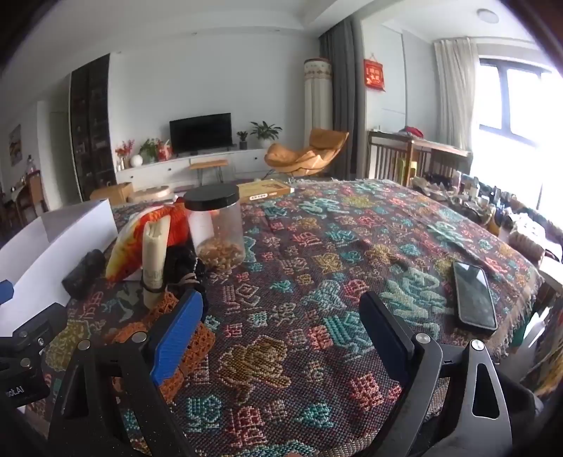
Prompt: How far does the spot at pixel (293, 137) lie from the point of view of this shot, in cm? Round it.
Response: 306 centimetres

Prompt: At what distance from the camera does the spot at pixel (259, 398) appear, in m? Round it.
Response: 0.15 metres

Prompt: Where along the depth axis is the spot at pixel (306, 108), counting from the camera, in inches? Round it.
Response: 109 inches

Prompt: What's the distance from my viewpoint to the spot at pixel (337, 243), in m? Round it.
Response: 0.40 metres

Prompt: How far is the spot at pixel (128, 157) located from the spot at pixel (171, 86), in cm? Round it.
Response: 121 centimetres

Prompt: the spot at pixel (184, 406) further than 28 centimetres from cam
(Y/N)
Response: N

